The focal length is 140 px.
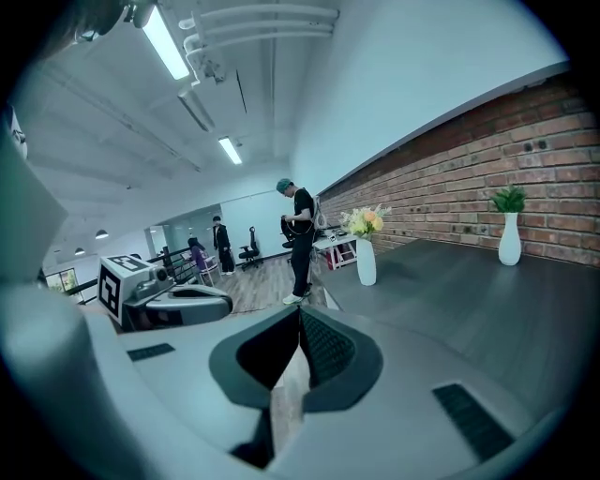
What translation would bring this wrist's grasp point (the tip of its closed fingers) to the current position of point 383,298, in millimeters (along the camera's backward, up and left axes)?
(-321, -167, -303)

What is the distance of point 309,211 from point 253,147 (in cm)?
308.2

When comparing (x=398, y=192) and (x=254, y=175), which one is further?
(x=254, y=175)

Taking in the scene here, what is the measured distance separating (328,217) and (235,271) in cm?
310.9

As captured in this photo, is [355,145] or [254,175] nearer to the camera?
[355,145]

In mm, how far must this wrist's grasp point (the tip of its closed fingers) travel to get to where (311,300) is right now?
1920

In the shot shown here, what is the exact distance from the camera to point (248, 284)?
9.185 ft

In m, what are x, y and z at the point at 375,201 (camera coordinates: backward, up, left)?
(-1.285, 0.350, -0.757)

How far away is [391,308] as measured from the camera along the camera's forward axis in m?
0.37

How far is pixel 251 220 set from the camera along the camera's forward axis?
429.8 cm

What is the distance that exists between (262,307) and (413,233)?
200.6 cm

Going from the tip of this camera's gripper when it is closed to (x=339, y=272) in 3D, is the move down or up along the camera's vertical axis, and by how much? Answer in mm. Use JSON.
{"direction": "down", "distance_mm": 145}

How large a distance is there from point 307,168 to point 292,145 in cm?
122.1

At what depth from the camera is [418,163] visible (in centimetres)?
71.7

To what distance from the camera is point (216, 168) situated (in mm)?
3897

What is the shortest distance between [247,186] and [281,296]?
3557 millimetres

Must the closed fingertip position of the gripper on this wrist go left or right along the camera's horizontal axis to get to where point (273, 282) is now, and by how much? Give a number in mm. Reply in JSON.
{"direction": "left", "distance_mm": 512}

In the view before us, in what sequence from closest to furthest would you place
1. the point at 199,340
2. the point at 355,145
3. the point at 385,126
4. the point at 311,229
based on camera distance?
the point at 199,340 → the point at 385,126 → the point at 355,145 → the point at 311,229

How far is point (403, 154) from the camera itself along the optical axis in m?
0.81

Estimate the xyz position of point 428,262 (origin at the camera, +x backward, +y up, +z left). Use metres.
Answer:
(-0.539, -0.127, -0.632)

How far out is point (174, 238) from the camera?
415.0cm

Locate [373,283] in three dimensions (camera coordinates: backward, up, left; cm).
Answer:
(-53.0, -19.8, -30.8)

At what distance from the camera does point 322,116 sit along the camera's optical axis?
57.98 inches

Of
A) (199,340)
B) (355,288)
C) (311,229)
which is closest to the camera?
(199,340)

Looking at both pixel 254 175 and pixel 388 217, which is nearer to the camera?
pixel 388 217

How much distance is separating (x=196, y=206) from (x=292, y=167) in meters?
3.30

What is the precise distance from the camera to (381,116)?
72.2 centimetres
